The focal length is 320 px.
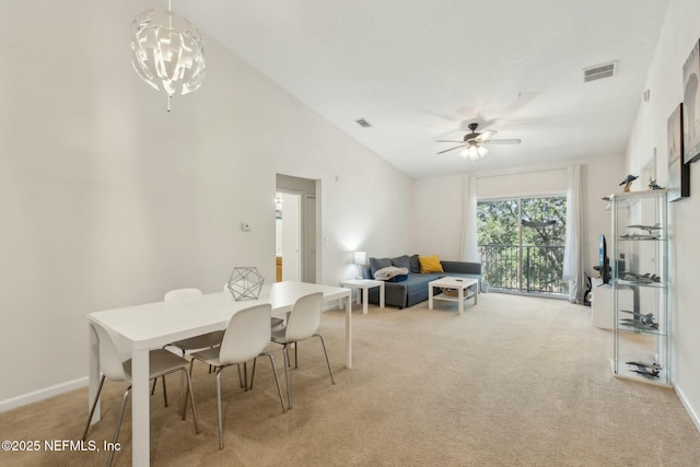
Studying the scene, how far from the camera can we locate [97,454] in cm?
186

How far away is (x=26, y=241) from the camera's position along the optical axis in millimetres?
2496

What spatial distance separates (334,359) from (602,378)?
242 centimetres

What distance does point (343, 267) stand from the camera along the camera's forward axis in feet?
18.7

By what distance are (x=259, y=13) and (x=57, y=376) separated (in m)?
3.79

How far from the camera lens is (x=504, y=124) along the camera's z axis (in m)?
4.77

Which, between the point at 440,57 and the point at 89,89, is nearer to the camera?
the point at 89,89

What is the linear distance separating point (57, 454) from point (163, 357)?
28.8 inches

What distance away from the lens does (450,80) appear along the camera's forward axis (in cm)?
375

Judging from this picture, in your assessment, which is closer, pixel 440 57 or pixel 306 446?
pixel 306 446

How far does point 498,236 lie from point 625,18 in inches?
194

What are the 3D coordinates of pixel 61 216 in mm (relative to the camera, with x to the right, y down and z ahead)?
(-2419, -147, 2660)

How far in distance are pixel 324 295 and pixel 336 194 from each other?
10.0ft

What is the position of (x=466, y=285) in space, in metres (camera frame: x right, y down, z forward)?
(1.89, 0.85, 5.15)

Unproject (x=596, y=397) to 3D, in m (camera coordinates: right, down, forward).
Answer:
(1.92, 1.27, 2.46)

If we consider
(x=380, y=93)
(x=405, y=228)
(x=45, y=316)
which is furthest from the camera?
(x=405, y=228)

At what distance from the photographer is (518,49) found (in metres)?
3.11

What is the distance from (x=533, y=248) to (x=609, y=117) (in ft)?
9.71

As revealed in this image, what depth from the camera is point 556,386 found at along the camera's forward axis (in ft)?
8.70

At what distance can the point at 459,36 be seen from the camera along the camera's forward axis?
306 cm

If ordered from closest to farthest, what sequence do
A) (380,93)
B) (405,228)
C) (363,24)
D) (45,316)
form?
(45,316) < (363,24) < (380,93) < (405,228)

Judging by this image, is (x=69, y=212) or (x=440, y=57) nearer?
(x=69, y=212)

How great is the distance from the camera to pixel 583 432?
202 centimetres
